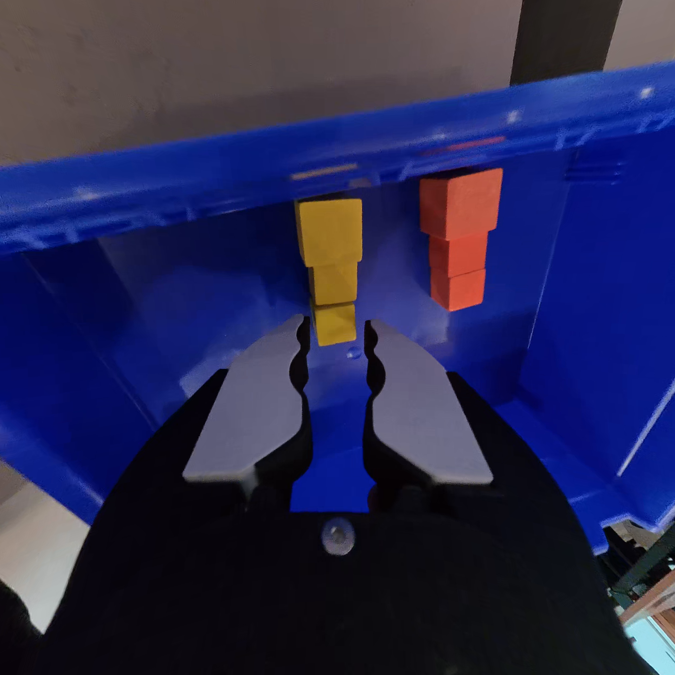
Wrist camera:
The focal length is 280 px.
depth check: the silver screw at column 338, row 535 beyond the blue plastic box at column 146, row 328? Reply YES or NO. NO
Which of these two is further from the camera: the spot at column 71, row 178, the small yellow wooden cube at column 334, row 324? small yellow wooden cube at column 334, row 324
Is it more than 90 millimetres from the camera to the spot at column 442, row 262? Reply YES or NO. YES
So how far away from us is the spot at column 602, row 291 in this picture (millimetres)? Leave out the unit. 153
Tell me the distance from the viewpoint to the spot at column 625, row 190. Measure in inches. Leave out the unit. 5.2
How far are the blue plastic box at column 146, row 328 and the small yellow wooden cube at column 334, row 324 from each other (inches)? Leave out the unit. 3.7
